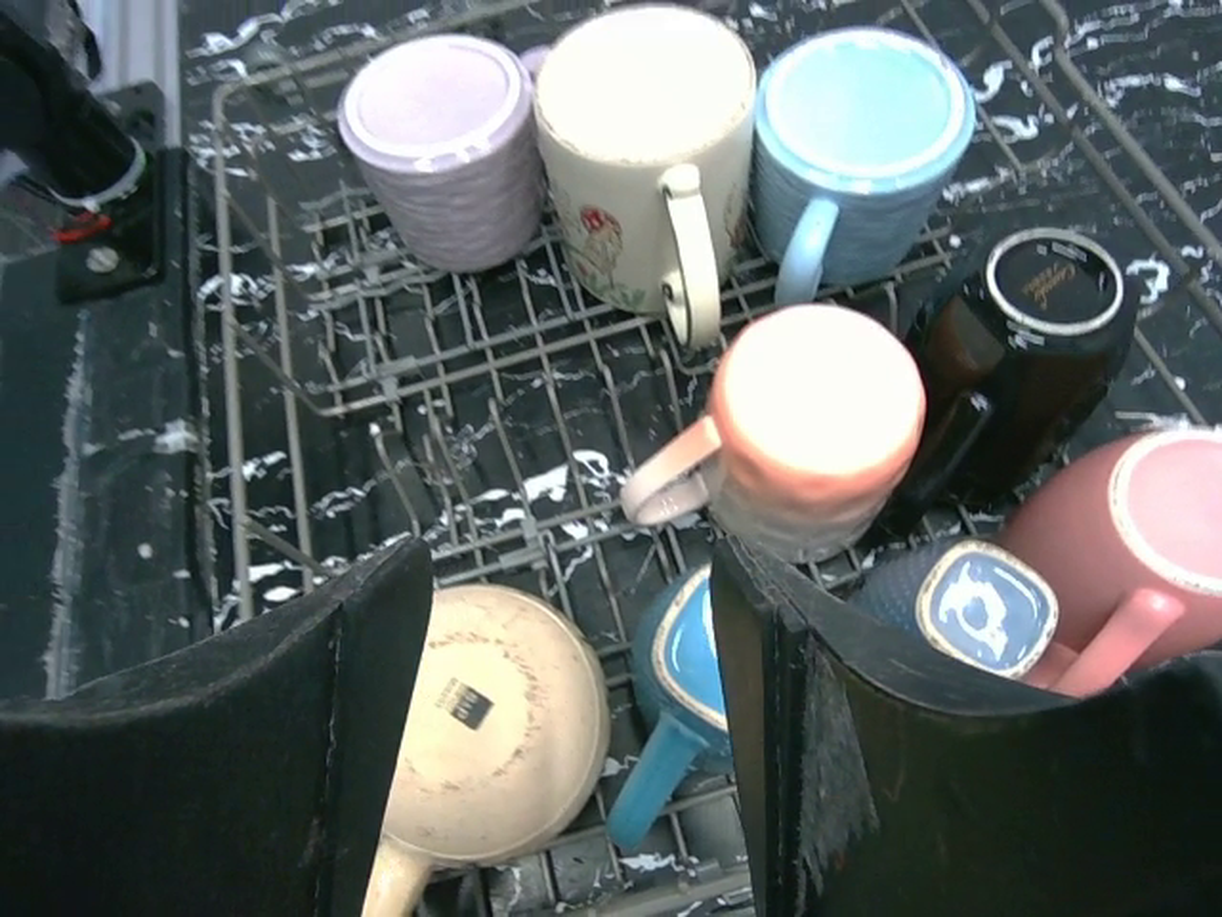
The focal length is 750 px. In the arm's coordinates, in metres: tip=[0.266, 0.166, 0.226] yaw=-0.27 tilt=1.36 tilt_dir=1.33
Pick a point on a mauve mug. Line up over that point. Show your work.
Mauve mug: pixel (434, 115)
Going straight down, the gripper lands at: (634, 718)
Gap right in the picture ≈ -0.089 m
Gap up in the picture ≈ 0.276 m
Picture right, in the arm's axes = (cos(yaw), sin(yaw)) = (cos(-0.27), sin(-0.27)) = (0.964, -0.267)
Picture up, in the arm's axes = (-sin(yaw), cos(yaw)) = (0.267, 0.964)
Move = gap right × picture right + gap up × picture up = -0.089 × (0.964, -0.267) + 0.276 × (0.267, 0.964) = (-0.012, 0.290) m
Goal = tip + move = (0.266, 0.166) + (-0.012, 0.290) = (0.254, 0.456) m
Distance to move = √((-0.012)² + 0.290²) = 0.290 m
Lined up before the move (within 0.02 m)? 0.290 ≥ 0.02, so no
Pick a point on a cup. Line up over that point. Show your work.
Cup: pixel (646, 90)
Going straight down, the gripper lands at: (634, 718)
Gap right in the picture ≈ 0.019 m
Gap up in the picture ≈ 0.247 m
Picture right, in the arm's axes = (cos(yaw), sin(yaw)) = (cos(-0.27), sin(-0.27)) = (0.964, -0.267)
Picture up, in the arm's axes = (-sin(yaw), cos(yaw)) = (0.267, 0.964)
Move = gap right × picture right + gap up × picture up = 0.019 × (0.964, -0.267) + 0.247 × (0.267, 0.964) = (0.084, 0.233) m
Goal = tip + move = (0.266, 0.166) + (0.084, 0.233) = (0.350, 0.399) m
Distance to move = √(0.084² + 0.233²) = 0.248 m
Lined up before the move (within 0.02 m)? 0.248 ≥ 0.02, so no
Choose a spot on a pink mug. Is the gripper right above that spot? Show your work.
Pink mug: pixel (1121, 533)
Going straight down, the gripper lands at: (634, 718)
Gap right in the picture ≈ 0.165 m
Gap up in the picture ≈ 0.036 m
Picture right, in the arm's axes = (cos(yaw), sin(yaw)) = (cos(-0.27), sin(-0.27)) = (0.964, -0.267)
Picture up, in the arm's axes = (-sin(yaw), cos(yaw)) = (0.267, 0.964)
Move = gap right × picture right + gap up × picture up = 0.165 × (0.964, -0.267) + 0.036 × (0.267, 0.964) = (0.169, -0.009) m
Goal = tip + move = (0.266, 0.166) + (0.169, -0.009) = (0.435, 0.157) m
Distance to move = √(0.169² + (-0.009)²) = 0.169 m
Lined up (within 0.02 m)? 0.169 ≥ 0.02, so no
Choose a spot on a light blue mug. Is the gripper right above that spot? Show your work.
Light blue mug: pixel (863, 109)
Going straight down, the gripper lands at: (634, 718)
Gap right in the picture ≈ 0.120 m
Gap up in the picture ≈ 0.254 m
Picture right, in the arm's axes = (cos(yaw), sin(yaw)) = (cos(-0.27), sin(-0.27)) = (0.964, -0.267)
Picture up, in the arm's axes = (-sin(yaw), cos(yaw)) = (0.267, 0.964)
Move = gap right × picture right + gap up × picture up = 0.120 × (0.964, -0.267) + 0.254 × (0.267, 0.964) = (0.183, 0.213) m
Goal = tip + move = (0.266, 0.166) + (0.183, 0.213) = (0.449, 0.379) m
Distance to move = √(0.183² + 0.213²) = 0.281 m
Lined up (within 0.02 m)? 0.281 ≥ 0.02, so no
